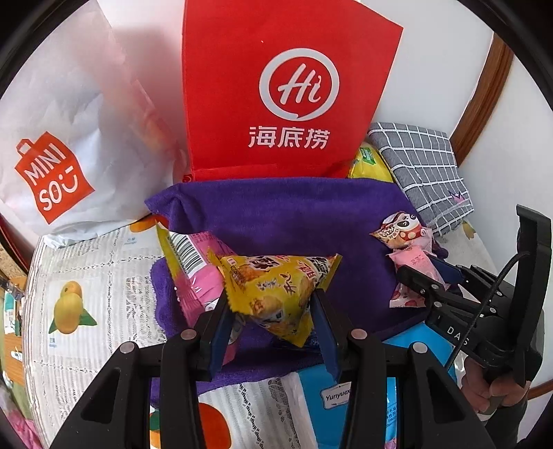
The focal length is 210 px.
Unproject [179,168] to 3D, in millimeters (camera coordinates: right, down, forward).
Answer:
(-121, -93, 247)

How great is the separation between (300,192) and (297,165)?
1.43 inches

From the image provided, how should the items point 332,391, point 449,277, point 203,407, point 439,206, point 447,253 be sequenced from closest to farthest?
point 332,391, point 203,407, point 449,277, point 447,253, point 439,206

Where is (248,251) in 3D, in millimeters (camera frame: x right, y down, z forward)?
(-26, 13, 227)

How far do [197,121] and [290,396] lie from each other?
260 mm

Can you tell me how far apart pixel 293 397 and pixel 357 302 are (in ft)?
0.405

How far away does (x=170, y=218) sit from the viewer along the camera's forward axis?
0.201 meters

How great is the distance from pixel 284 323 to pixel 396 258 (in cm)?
14.5

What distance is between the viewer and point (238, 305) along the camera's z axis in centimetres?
9.5

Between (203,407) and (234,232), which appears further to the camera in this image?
(234,232)

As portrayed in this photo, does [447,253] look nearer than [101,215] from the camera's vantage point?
No

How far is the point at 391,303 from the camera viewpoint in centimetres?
21.1

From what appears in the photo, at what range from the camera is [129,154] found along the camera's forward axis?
15.8 centimetres

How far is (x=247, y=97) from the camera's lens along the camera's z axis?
0.169 metres

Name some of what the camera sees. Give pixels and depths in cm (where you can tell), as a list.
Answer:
- white Miniso bag [59,138]
- purple towel [294,214]: 26.6 cm
- red paper bag [287,86]: 16.6 cm
- yellow triangular snack packet [277,287]: 10.5 cm
- blue tissue pack [346,397]
- barcode [186,252]: 13.5 cm

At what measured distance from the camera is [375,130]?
0.308 metres

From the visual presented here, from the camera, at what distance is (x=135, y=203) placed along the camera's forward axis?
202 mm

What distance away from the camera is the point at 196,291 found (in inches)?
5.03
